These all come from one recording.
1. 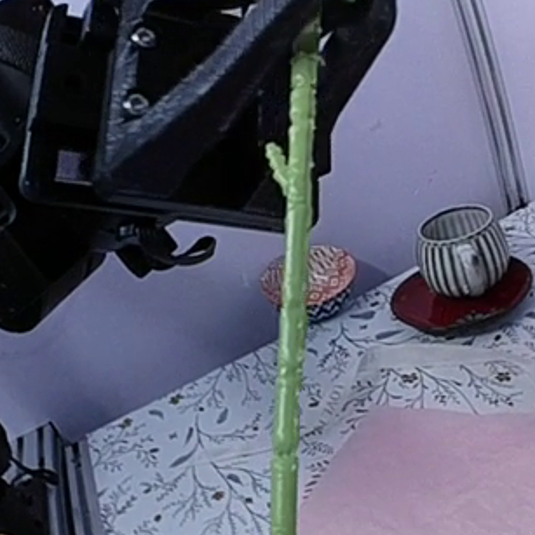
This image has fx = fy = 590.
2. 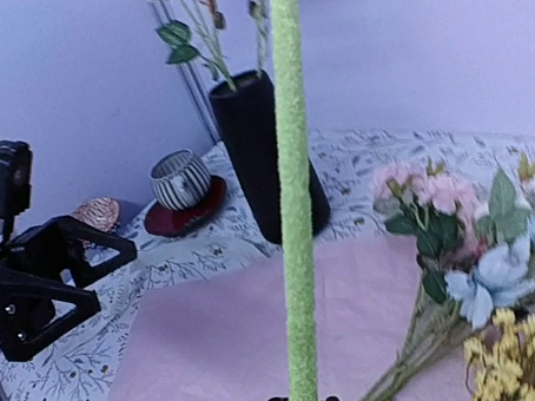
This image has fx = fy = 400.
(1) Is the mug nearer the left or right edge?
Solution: Left.
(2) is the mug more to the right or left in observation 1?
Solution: Right.
